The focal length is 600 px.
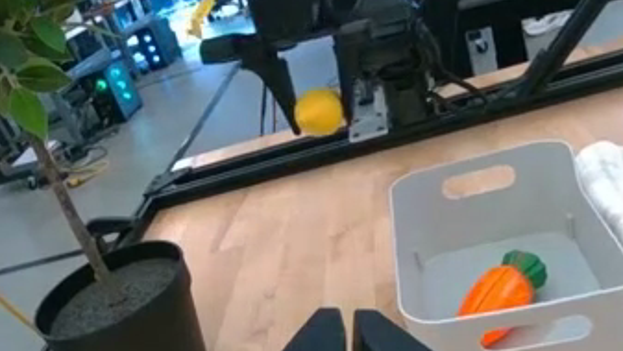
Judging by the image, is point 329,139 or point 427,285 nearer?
point 427,285

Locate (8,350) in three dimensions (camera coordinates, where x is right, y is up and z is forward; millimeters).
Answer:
(-1217, -699, 2304)

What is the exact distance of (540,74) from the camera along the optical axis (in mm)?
724

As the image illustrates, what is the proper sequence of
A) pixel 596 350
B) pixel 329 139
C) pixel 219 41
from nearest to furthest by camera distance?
pixel 596 350
pixel 219 41
pixel 329 139

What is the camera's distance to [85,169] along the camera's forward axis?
3.94m

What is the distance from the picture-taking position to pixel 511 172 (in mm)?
562

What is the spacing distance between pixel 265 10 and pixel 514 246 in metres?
0.28

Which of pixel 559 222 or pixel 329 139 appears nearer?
pixel 559 222

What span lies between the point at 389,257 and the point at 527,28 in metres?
0.66

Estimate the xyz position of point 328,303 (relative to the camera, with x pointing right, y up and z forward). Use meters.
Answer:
(0.014, -0.110, 0.506)

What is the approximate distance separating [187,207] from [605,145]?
501 mm

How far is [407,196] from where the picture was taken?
0.49 meters

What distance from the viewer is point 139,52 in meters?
5.37

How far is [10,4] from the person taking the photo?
0.35m

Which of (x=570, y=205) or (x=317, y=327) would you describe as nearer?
(x=317, y=327)

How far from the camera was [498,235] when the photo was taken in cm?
50.0

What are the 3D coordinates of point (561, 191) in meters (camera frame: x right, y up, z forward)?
(0.196, -0.013, 0.475)

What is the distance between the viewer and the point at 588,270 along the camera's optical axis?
0.44 meters

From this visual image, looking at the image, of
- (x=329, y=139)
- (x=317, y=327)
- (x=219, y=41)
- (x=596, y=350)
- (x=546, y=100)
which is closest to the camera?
(x=317, y=327)

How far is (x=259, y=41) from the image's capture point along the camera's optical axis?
1.695ft

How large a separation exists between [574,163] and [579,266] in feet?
0.26

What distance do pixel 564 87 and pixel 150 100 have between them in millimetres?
4758

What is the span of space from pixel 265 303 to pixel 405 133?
1.040 ft
